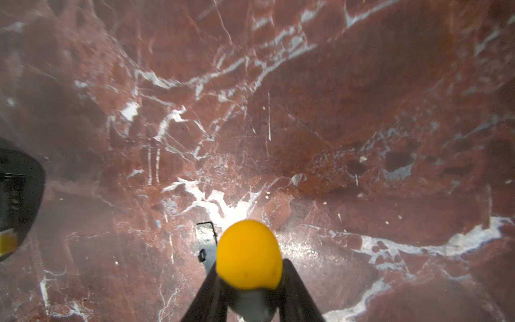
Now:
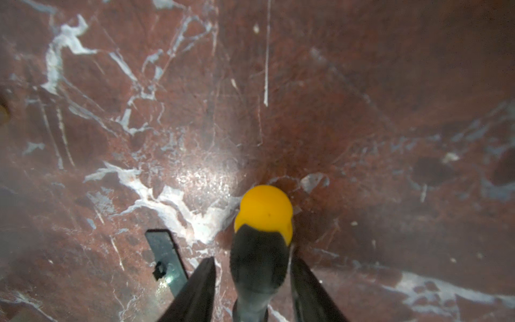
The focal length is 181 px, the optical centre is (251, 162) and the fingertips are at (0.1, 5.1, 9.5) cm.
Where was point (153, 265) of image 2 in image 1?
[196, 254]
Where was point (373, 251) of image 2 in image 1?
[340, 222]
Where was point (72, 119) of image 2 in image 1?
[165, 154]
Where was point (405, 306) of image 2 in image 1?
[371, 266]
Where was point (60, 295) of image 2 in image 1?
[112, 298]
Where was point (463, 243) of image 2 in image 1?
[388, 210]
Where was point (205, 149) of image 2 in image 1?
[238, 165]
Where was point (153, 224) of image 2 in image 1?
[201, 219]
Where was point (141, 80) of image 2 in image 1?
[208, 132]
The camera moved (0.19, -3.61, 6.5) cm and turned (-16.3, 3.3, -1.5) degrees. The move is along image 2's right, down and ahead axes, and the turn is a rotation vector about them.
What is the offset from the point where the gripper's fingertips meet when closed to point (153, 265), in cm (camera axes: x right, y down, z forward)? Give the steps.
Match in image 1: (196, 254)
Lens distortion: small
Without the rotation = (196, 254) rotated by (16.3, -3.3, 1.5) degrees = (189, 196)
Shift in y = 196 − 265 = -69 px
Pixels from centre = 196 − 162 = 34 px
Depth = (focal length × move down − pixels from centre × move ahead) ÷ shift = (181 × (-3.61) − 34 × 6.5) ÷ (-69) = (-653.41 − 221) ÷ (-69) = -874.41 ÷ (-69) = 12.7 cm
Right of the camera ≈ -6.9 cm
Down from the camera ≈ 6.8 cm
Offset = (right, down, depth) − fingertips = (-6.9, 6.8, 12.7) − (0.1, 5.1, 9.5) = (-7.0, 1.7, 3.2) cm
Is that point where the fingertips would close? no
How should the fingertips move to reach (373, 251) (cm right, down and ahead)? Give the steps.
Match in image 1: (340, 222)
Lens distortion: small
Without the rotation = (340, 222) rotated by (16.3, -3.3, 1.5) degrees = (322, 170)
Shift in y = 170 − 251 = -81 px
Pixels from centre = 170 − 162 = 8 px
Depth = (focal length × move down − pixels from centre × move ahead) ÷ shift = (181 × (-3.61) − 8 × 6.5) ÷ (-81) = (-653.41 − 52) ÷ (-81) = -705.41 ÷ (-81) = 8.7 cm
Right of the camera ≈ 5.9 cm
Down from the camera ≈ 4.0 cm
Offset = (right, down, depth) − fingertips = (5.9, 4.0, 8.7) − (0.1, 5.1, 9.5) = (5.8, -1.1, -0.8) cm
Is that point where the fingertips would close? no
